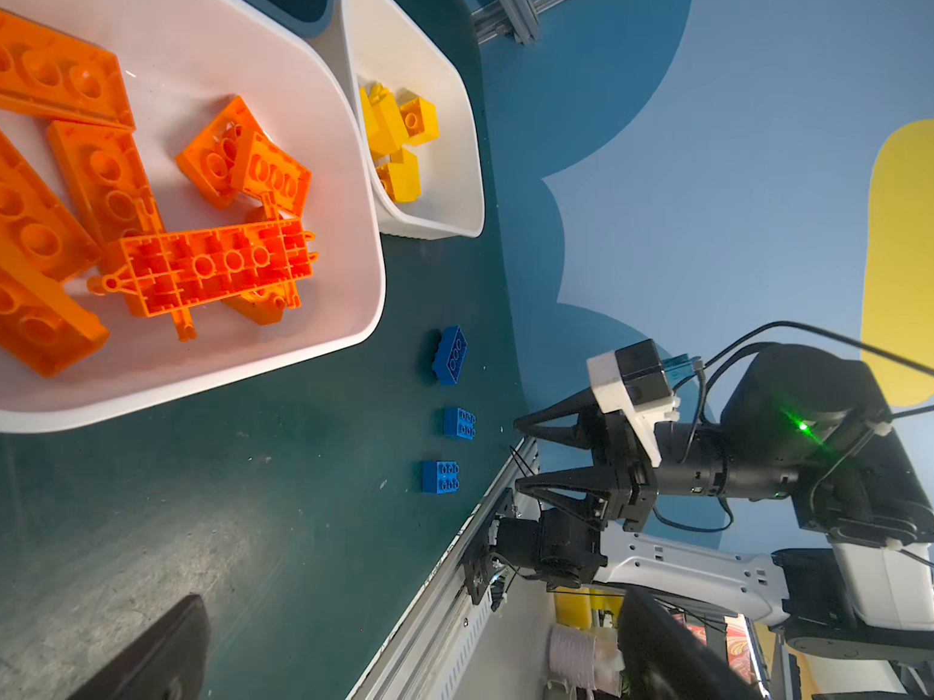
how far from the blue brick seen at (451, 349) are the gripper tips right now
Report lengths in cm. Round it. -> Estimated at 40 centimeters.
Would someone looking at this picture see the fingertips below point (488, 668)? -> No.
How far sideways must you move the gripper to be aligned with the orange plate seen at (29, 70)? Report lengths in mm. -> Probably 156 millimeters left.
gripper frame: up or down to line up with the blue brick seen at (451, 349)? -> Move down.
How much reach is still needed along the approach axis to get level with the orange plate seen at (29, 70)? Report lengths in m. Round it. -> Around 0.15 meters forward.
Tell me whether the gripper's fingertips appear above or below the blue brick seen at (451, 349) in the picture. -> The gripper's fingertips appear below the blue brick seen at (451, 349) in the picture.
